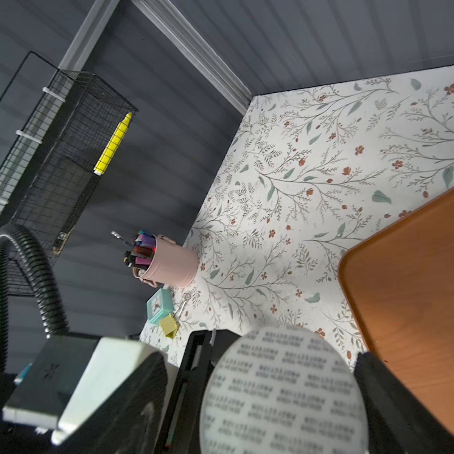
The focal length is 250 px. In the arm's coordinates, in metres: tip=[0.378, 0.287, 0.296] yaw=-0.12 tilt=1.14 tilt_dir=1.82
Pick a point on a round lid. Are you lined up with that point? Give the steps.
Round lid: pixel (285, 384)
Going straight down, the gripper lands at: (416, 383)
Gap right in the picture ~ 0.015 m, after correcting for the viewing angle (in raw pixels, the point is left of the landing spot)
Gap up in the picture ~ -0.005 m
Picture right, in the arm's axes = (cos(yaw), sin(yaw)) = (cos(-0.12), sin(-0.12)) = (0.993, -0.120)
Picture up, in the arm's axes = (-sin(yaw), cos(yaw)) = (0.120, 0.993)
Move = gap right * picture right + gap up * picture up = 0.015 * (0.993, -0.120) + (-0.005) * (0.120, 0.993) = (0.014, -0.007) m
New position = tip + move = (0.378, 0.287) + (0.014, -0.007) = (0.392, 0.280) m
Distance to move = sqrt(0.014**2 + (-0.007)**2) = 0.016 m
Lined up (within 0.02 m)? 0.016 < 0.02, so yes
